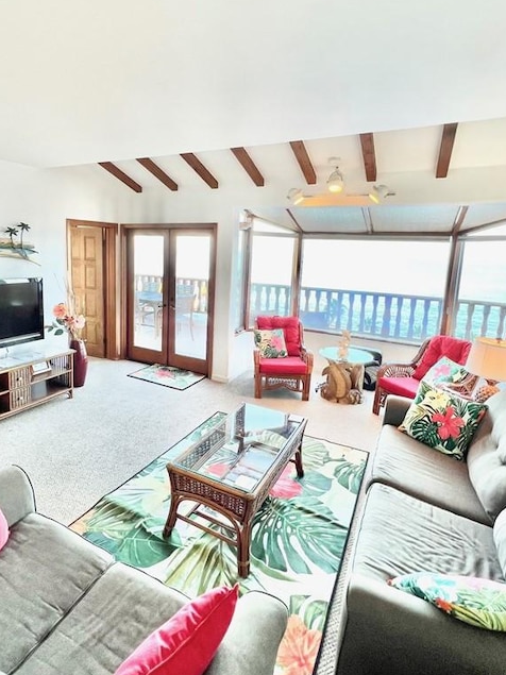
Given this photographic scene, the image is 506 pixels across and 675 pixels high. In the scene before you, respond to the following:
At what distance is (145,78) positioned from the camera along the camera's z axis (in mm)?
1855

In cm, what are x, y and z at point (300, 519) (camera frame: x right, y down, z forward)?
(27, 109, 241)

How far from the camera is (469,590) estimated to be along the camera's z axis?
126 cm

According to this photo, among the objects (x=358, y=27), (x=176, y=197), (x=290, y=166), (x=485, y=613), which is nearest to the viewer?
(x=485, y=613)

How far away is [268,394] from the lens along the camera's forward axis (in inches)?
176

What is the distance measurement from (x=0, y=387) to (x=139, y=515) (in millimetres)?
1990

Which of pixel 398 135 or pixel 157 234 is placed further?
pixel 157 234

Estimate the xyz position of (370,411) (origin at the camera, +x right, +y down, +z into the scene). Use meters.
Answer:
(1.23, 0.76, 4.21)

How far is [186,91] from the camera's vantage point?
203cm

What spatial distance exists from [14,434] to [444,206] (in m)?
5.13

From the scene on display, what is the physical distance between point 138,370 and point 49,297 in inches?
59.2

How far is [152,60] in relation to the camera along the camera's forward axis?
1.68 metres

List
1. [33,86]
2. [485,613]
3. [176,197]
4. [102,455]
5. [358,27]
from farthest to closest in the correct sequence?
[176,197] → [102,455] → [33,86] → [358,27] → [485,613]

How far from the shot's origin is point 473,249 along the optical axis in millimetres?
5038

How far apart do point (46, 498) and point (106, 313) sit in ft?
10.9

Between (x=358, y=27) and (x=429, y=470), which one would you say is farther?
(x=429, y=470)

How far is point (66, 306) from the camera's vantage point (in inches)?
163

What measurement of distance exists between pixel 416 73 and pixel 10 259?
383cm

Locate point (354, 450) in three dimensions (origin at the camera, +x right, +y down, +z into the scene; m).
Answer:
(0.83, 0.92, 3.33)

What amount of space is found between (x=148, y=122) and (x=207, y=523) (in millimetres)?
2705

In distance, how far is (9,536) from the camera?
59.3 inches

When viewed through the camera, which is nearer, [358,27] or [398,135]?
[358,27]

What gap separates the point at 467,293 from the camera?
5189 mm
